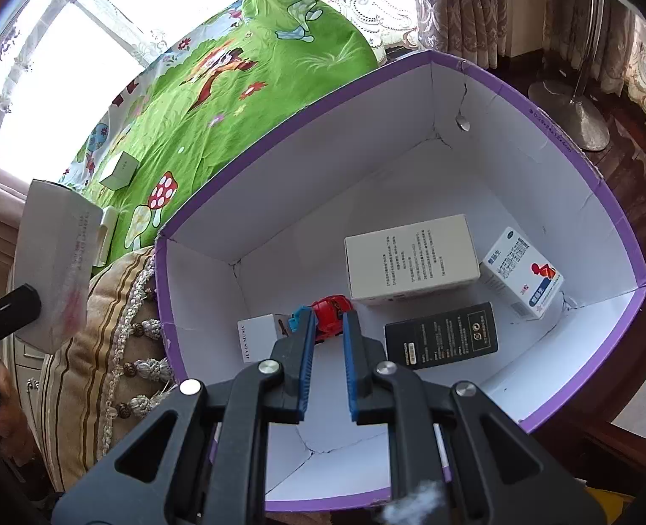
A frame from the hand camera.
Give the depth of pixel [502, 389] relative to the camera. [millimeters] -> 142 millimeters
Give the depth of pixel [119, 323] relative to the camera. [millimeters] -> 151 millimeters
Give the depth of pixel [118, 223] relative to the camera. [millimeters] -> 280 millimeters
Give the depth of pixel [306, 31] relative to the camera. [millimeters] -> 219 millimeters
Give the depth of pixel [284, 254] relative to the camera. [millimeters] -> 283 millimeters
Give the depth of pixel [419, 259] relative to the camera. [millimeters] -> 177 millimeters
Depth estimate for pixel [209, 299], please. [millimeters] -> 236 millimeters
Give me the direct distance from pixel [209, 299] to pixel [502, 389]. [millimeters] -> 266 millimeters
